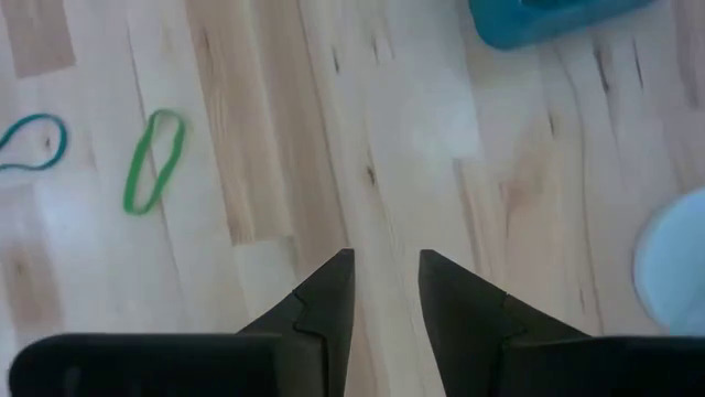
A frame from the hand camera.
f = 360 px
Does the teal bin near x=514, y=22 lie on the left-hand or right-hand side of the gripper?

Right.

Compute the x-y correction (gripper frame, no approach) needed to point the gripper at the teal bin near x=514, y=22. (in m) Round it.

0.07 m right, 0.08 m up.

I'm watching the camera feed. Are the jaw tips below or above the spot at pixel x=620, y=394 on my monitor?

Above.

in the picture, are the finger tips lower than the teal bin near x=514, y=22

Yes.

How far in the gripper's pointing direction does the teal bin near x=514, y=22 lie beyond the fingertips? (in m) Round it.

0.10 m.

